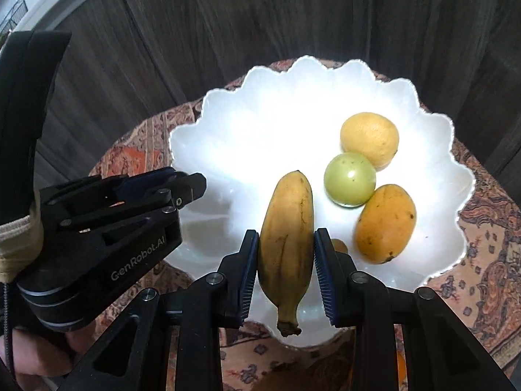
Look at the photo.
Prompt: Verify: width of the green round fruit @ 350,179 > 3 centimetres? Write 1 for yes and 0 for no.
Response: 1

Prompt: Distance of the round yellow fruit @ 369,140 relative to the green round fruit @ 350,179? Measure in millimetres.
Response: 44 millimetres

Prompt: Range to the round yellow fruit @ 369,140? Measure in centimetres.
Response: 19.4 centimetres

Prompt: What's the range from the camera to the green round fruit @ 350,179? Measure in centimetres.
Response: 18.2 centimetres

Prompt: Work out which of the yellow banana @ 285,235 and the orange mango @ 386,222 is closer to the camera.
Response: the yellow banana

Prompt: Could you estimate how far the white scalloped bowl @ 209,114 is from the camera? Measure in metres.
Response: 0.238 metres

